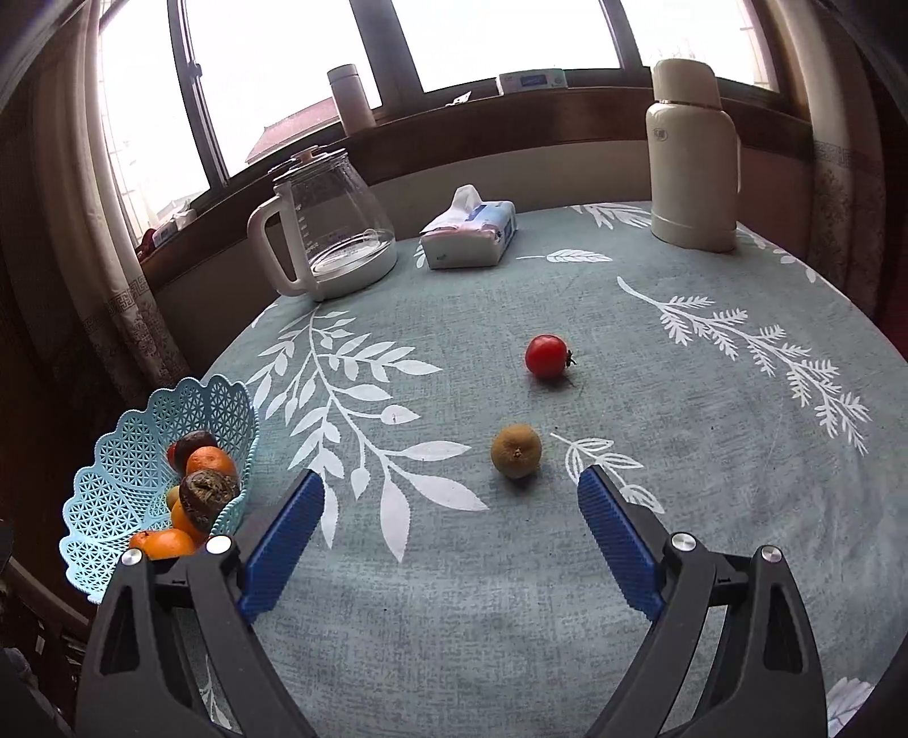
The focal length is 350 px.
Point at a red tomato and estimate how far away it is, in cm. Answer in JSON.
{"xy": [546, 357], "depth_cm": 22.1}
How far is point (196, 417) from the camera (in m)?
0.251
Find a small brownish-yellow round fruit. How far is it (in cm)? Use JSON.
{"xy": [515, 447], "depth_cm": 17.1}
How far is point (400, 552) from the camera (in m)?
0.159
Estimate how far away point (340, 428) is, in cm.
24.1
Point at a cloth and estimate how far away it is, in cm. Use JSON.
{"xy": [449, 600], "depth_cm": 13.3}
